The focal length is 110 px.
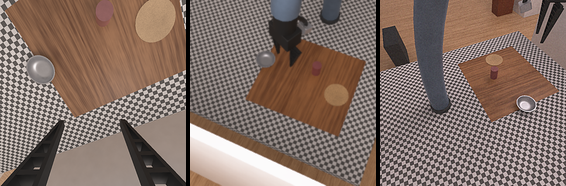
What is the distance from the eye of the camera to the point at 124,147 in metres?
0.521

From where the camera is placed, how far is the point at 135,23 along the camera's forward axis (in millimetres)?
275

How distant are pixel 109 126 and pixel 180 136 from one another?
0.309 metres

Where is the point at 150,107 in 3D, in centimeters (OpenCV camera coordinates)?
(18.9, 4.7, 36.3)

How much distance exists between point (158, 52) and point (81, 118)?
1.013 feet

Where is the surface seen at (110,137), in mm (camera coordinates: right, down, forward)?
(99, 251, 614)

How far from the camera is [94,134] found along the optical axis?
1.347ft

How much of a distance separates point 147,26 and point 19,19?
32.9 centimetres

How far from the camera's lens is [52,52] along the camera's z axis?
307 millimetres

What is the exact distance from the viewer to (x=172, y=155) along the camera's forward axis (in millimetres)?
404

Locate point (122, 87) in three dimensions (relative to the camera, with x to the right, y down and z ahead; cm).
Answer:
(9.2, -1.7, 34.0)

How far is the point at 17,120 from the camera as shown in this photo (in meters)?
0.395

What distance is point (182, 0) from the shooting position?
0.853 feet

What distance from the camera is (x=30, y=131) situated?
41.3 centimetres

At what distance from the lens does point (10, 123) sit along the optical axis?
0.402 m

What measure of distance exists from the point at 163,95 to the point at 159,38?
17.1cm
